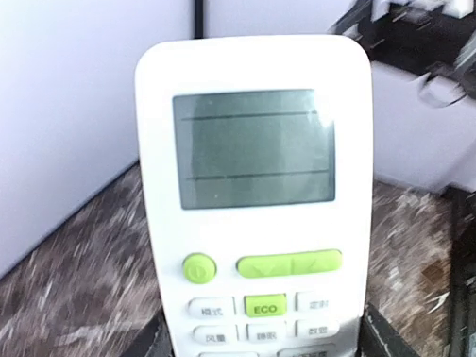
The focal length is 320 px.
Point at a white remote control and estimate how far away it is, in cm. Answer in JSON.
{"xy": [256, 124], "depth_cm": 7.0}
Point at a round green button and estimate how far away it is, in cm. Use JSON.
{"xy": [199, 266], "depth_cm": 7.3}
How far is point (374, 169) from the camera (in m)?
0.823
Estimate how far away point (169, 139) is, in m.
0.070
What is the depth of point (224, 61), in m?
0.068
